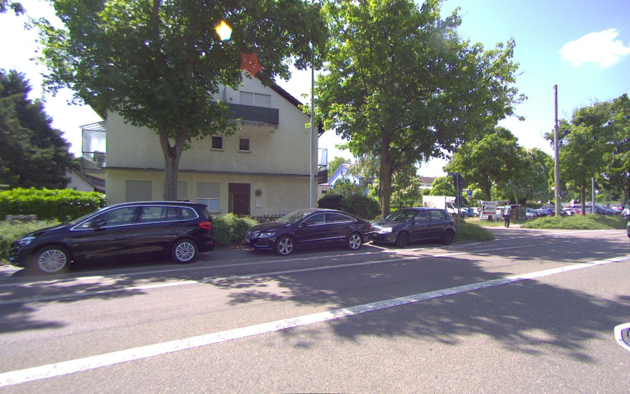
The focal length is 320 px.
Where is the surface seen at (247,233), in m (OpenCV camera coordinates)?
(-2.22, 1.05, 10.24)

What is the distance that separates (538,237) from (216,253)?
14322 mm

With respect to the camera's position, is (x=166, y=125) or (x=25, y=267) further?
(x=166, y=125)

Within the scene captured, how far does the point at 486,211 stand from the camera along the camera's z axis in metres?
29.9

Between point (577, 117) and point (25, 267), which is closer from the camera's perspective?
point (25, 267)

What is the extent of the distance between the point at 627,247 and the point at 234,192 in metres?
17.7

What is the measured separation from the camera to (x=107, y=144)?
17005mm

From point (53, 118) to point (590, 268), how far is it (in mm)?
50734

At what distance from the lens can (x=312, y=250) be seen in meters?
10.8

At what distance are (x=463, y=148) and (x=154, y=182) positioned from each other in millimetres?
26519

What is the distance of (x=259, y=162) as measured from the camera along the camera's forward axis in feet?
66.0

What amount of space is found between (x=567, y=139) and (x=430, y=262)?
24829 mm

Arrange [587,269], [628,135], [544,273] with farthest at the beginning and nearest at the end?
[628,135]
[587,269]
[544,273]

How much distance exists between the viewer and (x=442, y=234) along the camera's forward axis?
13645 millimetres

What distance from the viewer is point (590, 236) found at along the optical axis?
14.7 meters

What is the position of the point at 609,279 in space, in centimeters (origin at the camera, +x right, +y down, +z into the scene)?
(564, 149, 625)

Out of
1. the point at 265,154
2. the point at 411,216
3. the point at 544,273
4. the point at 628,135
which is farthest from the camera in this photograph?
the point at 628,135

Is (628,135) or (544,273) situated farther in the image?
(628,135)

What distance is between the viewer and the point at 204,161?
18872mm

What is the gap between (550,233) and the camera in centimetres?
1663

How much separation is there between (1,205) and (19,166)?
86.1 feet

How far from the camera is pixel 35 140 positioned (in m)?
36.0

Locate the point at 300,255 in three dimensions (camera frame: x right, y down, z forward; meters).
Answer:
(-0.51, 1.64, 9.87)
